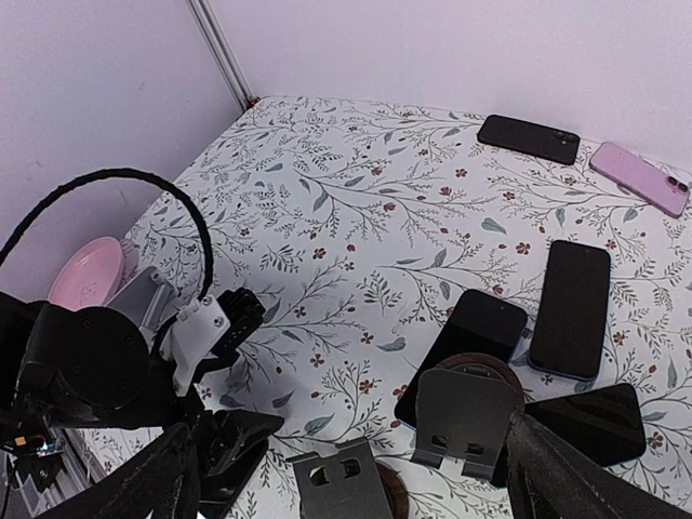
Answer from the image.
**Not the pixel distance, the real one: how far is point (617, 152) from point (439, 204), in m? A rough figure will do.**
about 0.28 m

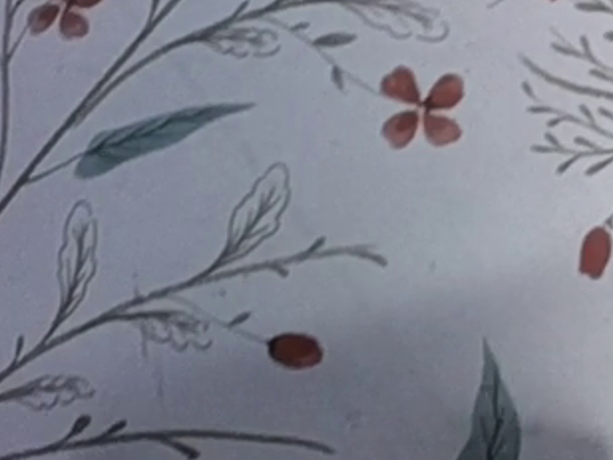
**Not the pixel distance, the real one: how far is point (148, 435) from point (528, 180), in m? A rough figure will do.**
about 0.07 m

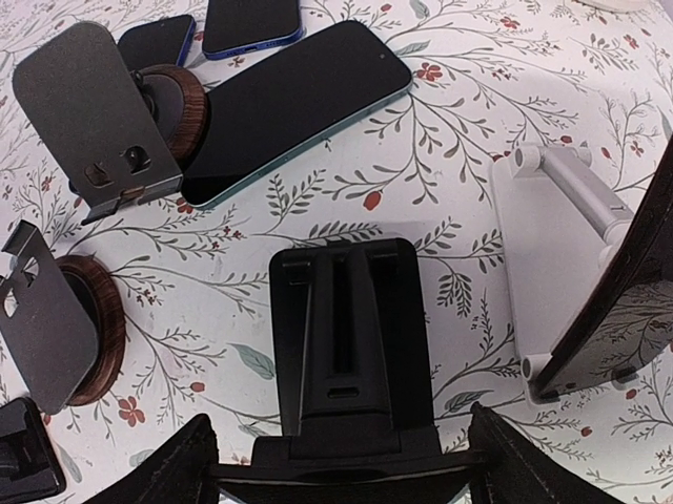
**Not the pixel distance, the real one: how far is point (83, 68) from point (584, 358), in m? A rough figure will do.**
about 0.24 m

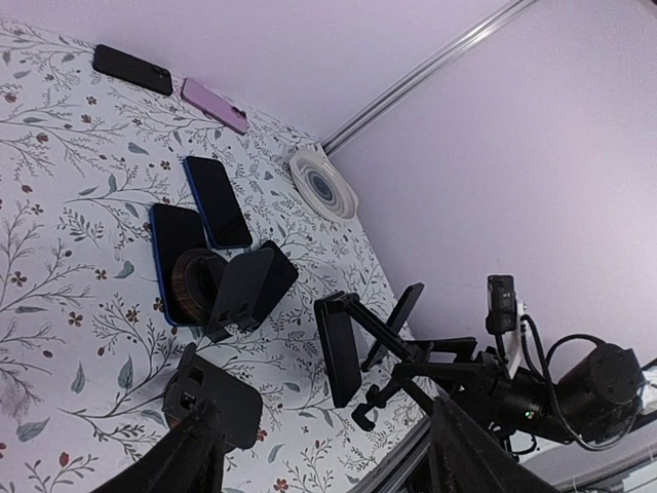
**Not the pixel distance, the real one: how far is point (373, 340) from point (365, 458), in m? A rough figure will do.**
about 0.21 m

